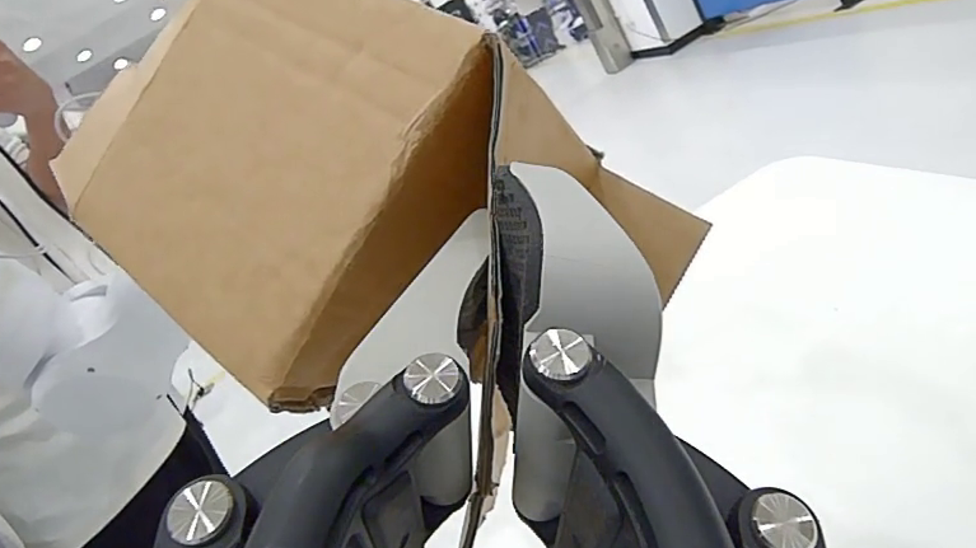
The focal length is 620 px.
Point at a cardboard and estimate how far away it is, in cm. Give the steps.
Pixel: (294, 158)
Opposite edges: (202, 344), (478, 31)
Size in the image = sqrt((478 - 202)**2 + (344 - 31)**2) = 417 px
Physical size ~ 8.1 cm
Distance from the camera = focal length * physical size / size in the image = 620 * 8.1 / 417 = 12.0 cm
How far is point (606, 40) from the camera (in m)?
4.713
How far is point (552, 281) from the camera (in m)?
0.097
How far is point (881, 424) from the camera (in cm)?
37.2
